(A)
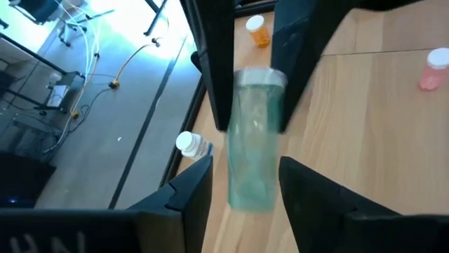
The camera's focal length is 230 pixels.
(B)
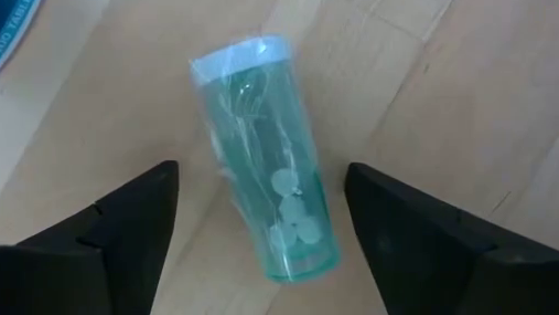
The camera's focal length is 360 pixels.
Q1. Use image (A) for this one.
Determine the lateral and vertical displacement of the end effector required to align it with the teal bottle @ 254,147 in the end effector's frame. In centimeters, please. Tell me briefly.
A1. 0.2 cm right and 1.3 cm up, then it's aligned.

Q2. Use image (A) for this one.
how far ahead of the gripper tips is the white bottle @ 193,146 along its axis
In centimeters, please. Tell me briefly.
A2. 31.0 cm from the fingertips.

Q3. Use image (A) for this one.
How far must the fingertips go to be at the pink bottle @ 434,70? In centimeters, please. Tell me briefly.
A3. Estimated at 33.4 cm.

